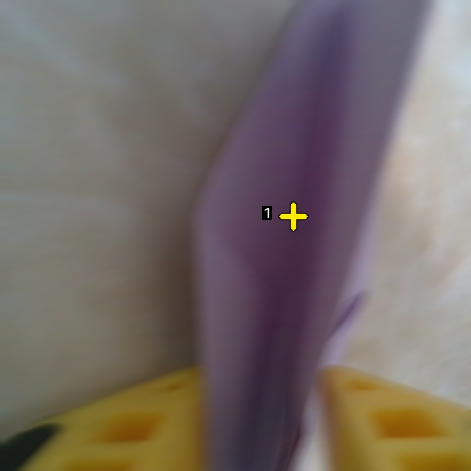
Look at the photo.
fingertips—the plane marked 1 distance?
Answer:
~4.6 centimetres.
